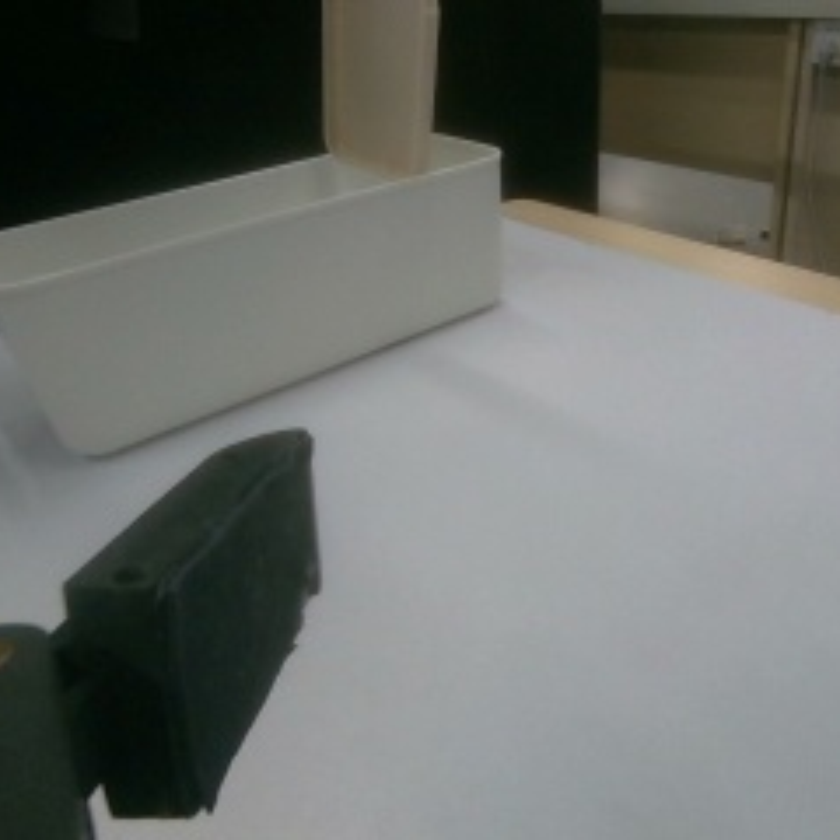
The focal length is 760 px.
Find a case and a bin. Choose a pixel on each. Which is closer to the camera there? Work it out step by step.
Case: at (379, 82), depth: about 41.5 cm
Bin: at (232, 292), depth: about 37.2 cm
Compare the depths: 37.2 < 41.5
Closer to the camera: bin
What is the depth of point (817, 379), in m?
0.390
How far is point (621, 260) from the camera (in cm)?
54.6
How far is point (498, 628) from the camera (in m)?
0.263
